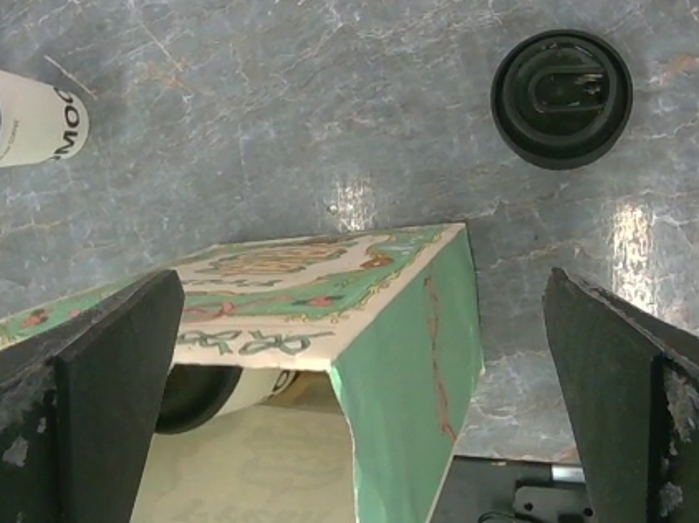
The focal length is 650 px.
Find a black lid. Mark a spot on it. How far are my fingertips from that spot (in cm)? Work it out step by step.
Where the fingertips would meet: pixel (361, 282), depth ≈ 14.9 cm
Black lid: pixel (562, 91), depth ≈ 40.8 cm
Forward = object depth − fingertip depth = 40.8 − 14.9 = 25.9 cm
Right of the fingertips ≈ 12.4 cm
Down from the fingertips ≈ -8.4 cm
Total distance = √(forward² + right² + down²) = √(25.9² + 12.4² + (-8.4)²) = 29.9 cm
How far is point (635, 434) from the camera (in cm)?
9.9
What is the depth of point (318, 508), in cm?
33.5
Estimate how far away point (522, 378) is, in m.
0.463
